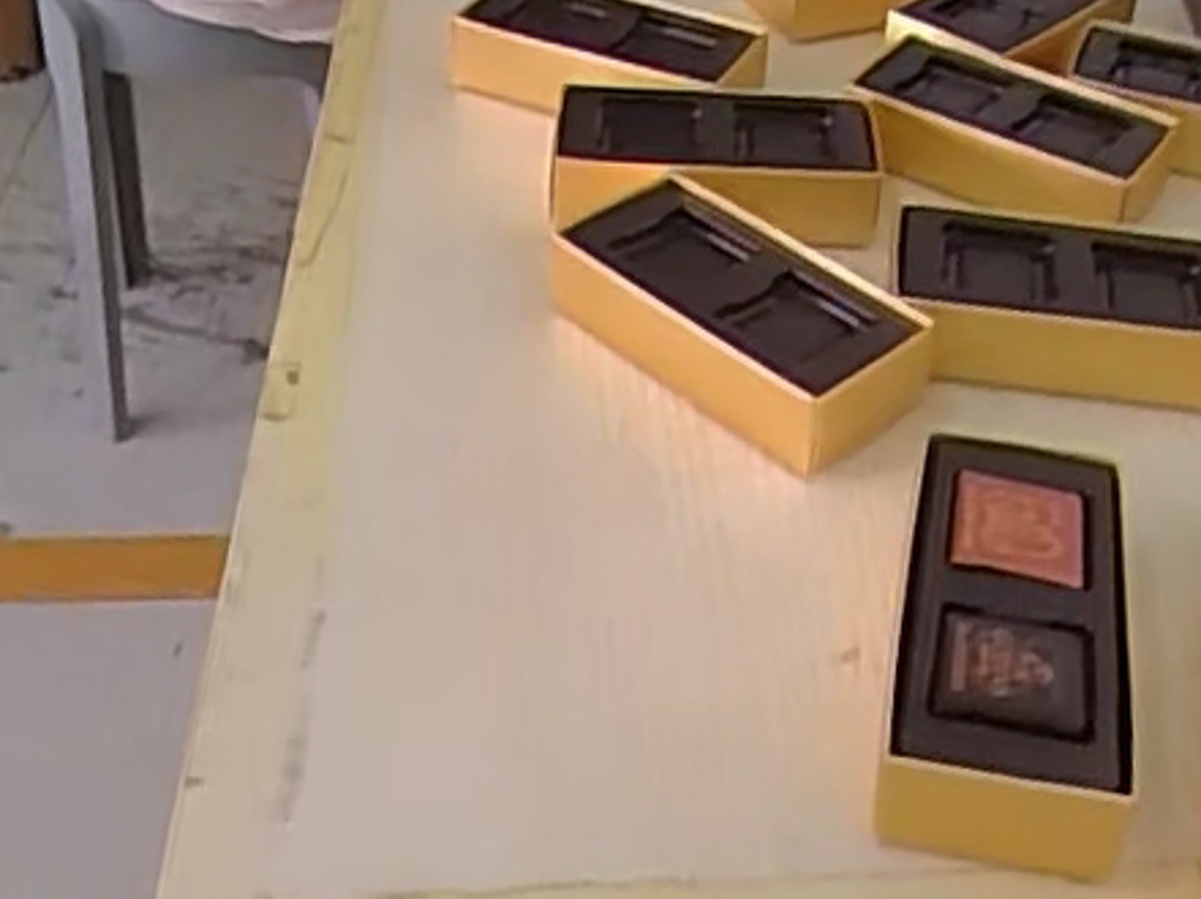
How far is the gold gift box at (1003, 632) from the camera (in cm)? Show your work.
Opposite edges: (1050, 449), (992, 866)
Actual size ~ 10.4 cm
Size in pixels = sqrt((1050 - 992)**2 + (866 - 449)**2) = 421 px
Focal length ~ 1580 px
Depth = focal length * actual size / size in pixels = 1580 * 10.4 / 421 = 39.0 cm
